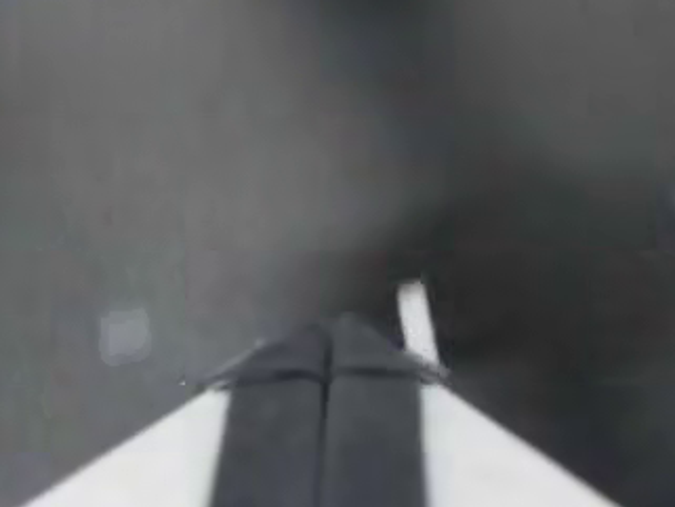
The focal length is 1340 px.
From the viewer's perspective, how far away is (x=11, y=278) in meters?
0.525

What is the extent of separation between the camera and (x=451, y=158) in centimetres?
52.6

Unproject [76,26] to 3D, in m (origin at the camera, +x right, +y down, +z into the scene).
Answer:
(-0.120, -0.104, 0.625)

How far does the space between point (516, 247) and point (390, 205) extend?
0.054 meters

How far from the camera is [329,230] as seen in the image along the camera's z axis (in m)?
0.510

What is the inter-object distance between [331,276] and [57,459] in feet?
0.388

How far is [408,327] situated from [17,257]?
16.9 cm

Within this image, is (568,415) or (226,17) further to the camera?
(226,17)

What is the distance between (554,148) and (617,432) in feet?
0.450

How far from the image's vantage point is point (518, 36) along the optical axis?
0.561 metres

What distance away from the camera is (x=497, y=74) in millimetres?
551

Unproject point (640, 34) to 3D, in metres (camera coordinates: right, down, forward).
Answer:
(0.119, -0.086, 0.540)

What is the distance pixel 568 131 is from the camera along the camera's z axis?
0.521 m

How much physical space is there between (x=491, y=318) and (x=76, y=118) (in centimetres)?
21.8

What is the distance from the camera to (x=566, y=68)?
54.4 centimetres

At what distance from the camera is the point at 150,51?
600mm

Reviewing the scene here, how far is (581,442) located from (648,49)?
0.185 metres

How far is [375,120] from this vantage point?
1.798ft

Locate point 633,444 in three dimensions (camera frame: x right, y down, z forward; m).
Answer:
(0.092, 0.060, 0.416)
